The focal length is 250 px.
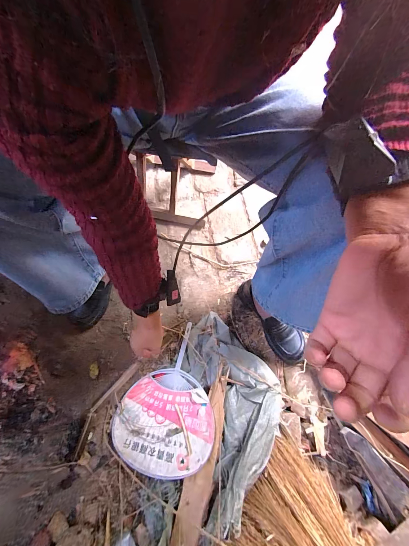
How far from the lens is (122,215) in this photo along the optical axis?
286mm

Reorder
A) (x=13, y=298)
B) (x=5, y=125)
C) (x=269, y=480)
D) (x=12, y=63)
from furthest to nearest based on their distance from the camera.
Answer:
(x=13, y=298) > (x=269, y=480) > (x=5, y=125) > (x=12, y=63)

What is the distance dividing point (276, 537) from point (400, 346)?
50.6cm

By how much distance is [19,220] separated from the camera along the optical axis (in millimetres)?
343

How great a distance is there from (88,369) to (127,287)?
0.365m

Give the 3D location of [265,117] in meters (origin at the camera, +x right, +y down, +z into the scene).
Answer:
(0.089, -0.227, 0.359)

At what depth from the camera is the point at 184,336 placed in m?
0.643

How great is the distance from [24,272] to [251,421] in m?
0.546

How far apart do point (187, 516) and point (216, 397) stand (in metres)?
0.221

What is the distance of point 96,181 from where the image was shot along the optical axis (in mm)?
228

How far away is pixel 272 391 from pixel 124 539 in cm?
41.4

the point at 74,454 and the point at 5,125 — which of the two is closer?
the point at 5,125

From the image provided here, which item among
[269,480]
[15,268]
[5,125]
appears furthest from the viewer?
[269,480]

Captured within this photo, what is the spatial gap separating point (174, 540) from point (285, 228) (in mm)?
620

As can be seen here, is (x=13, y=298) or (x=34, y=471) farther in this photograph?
(x=13, y=298)

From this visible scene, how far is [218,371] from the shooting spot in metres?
0.588

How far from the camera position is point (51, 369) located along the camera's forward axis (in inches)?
24.32

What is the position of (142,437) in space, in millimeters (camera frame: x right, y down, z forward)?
(-137, 365, 546)

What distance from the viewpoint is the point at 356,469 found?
0.574m

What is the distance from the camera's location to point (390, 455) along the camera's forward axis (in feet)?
1.725

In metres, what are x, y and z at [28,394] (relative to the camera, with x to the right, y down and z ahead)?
(-0.426, 0.293, 0.596)

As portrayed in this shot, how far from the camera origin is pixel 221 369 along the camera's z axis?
1.924 feet
